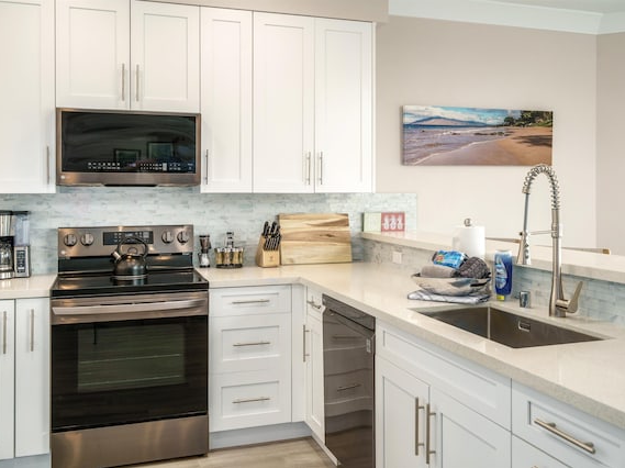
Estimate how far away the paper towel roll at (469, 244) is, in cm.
268.4
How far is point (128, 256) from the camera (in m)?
3.30
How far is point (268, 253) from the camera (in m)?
3.67
